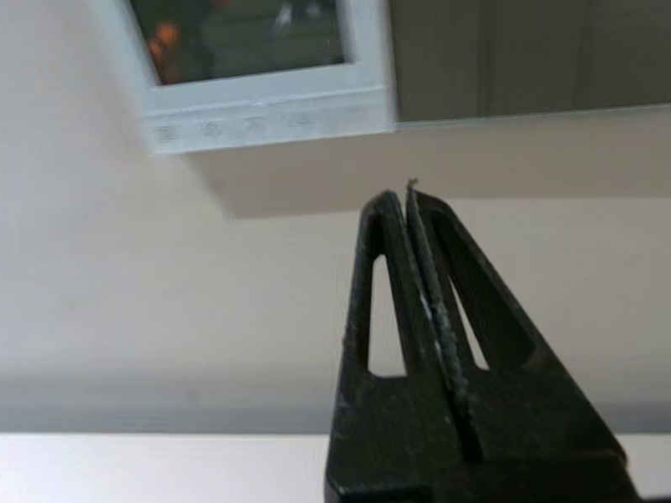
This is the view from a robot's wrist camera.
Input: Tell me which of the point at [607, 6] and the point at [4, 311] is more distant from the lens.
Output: point at [4, 311]
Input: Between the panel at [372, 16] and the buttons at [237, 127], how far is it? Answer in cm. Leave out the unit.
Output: 5.4
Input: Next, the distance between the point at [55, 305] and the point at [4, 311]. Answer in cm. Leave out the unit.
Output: 3.1
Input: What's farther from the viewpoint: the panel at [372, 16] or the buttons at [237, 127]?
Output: buttons
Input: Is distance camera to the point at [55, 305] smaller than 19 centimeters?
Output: no
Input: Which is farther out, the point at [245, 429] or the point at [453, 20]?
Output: point at [245, 429]
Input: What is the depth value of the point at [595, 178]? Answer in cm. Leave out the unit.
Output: 18.7
